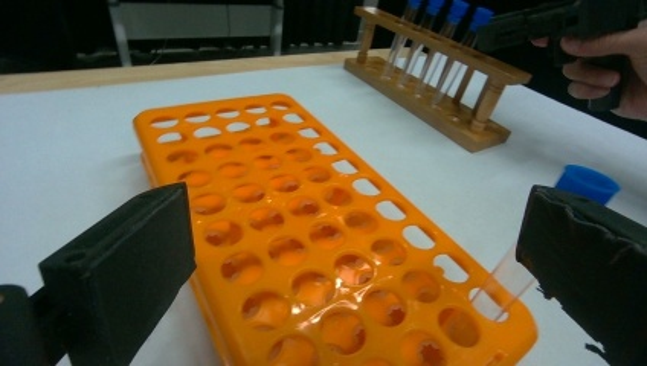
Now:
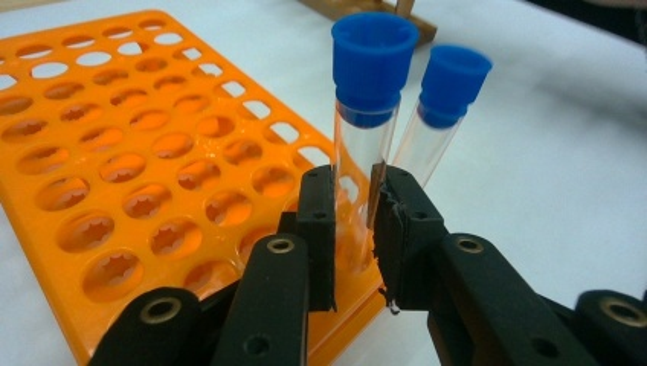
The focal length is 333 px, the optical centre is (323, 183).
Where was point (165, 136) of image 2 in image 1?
[297, 198]
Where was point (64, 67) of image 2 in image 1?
[218, 132]
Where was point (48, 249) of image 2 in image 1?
[215, 276]
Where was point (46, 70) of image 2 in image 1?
[205, 132]
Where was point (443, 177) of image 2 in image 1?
hidden
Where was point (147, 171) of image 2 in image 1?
[286, 225]
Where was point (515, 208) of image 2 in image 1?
hidden
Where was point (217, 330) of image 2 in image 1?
on the gripper
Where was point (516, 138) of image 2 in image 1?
hidden
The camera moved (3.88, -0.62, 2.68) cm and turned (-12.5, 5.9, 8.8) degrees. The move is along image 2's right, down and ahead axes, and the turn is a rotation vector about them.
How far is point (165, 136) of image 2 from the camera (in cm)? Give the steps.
Match in image 1: (297, 198)
Lens distortion: small
Corrected for the turn = (297, 198) rotated by (12.5, -5.9, -8.8) degrees = (259, 131)
Shift in x = 259 - 165 = 94 px
Pixels from centre = 259 - 323 = -64 px
Depth = (focal length × move right - pixels from centre × move ahead) / shift = (333 × 3.88 - (-64) × 2.68) / 94 = (1292.04 - (-171.52)) / 94 = 1463.56 / 94 = 15.6 cm
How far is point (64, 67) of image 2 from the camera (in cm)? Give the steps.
Match in image 1: (218, 132)
Lens distortion: small
Corrected for the turn = (218, 132) rotated by (12.5, -5.9, -8.8) degrees = (158, 72)
Shift in x = 158 - 64 = 94 px
Pixels from centre = 158 - 323 = -165 px
Depth = (focal length × move right - pixels from centre × move ahead) / shift = (333 × 3.88 - (-165) × 2.68) / 94 = (1292.04 - (-442.2)) / 94 = 1734.24 / 94 = 18.4 cm
